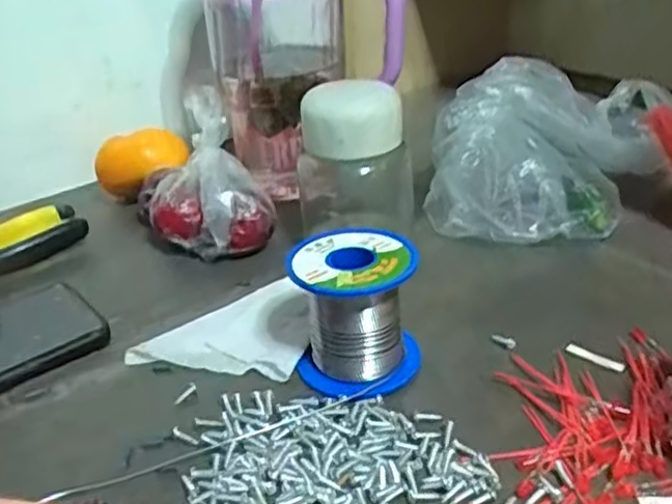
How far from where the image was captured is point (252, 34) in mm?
526

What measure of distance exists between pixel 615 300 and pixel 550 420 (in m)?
0.11

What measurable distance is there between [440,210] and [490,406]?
18.2cm

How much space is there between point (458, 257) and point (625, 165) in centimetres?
18.3

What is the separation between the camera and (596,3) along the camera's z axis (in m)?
0.82

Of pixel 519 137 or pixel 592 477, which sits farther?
pixel 519 137

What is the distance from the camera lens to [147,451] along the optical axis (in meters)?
0.31

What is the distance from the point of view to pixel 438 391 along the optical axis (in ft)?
1.12

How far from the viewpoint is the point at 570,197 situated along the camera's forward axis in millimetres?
467

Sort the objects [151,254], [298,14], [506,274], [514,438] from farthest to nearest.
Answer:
[298,14]
[151,254]
[506,274]
[514,438]

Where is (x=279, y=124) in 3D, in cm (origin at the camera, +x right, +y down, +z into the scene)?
(-4.6, -10.3, 55.0)

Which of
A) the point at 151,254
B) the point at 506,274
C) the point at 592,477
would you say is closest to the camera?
the point at 592,477

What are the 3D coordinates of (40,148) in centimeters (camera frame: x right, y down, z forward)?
(-27.6, -9.7, 62.9)

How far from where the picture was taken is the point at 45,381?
0.36 m

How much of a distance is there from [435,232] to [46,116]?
13.74 inches

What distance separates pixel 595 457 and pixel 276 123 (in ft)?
1.15

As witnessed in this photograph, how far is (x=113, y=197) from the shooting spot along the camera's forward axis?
1.810 feet

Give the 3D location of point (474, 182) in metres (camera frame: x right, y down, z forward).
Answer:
(0.097, -0.049, 0.483)

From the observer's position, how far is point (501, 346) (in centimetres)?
37.5

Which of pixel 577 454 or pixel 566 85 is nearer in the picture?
pixel 577 454

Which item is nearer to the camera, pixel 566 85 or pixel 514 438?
pixel 514 438

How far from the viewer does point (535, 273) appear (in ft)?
1.38

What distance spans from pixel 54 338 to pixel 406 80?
526mm
